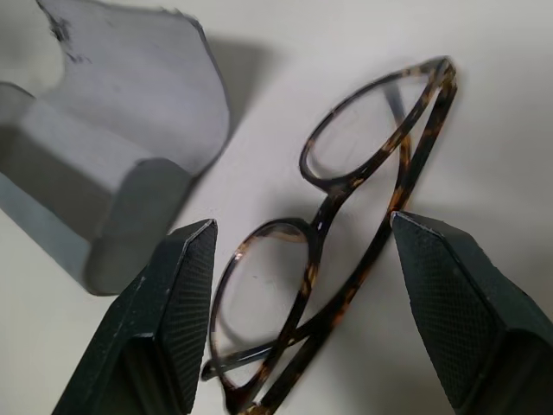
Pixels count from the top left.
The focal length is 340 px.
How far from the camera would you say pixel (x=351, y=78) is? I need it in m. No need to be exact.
I'd estimate 0.14 m.
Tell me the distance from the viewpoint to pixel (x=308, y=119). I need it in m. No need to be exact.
Depth: 0.15 m.
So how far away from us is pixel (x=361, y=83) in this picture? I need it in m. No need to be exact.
Approximately 0.14 m.
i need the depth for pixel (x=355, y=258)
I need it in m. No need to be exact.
0.12 m.
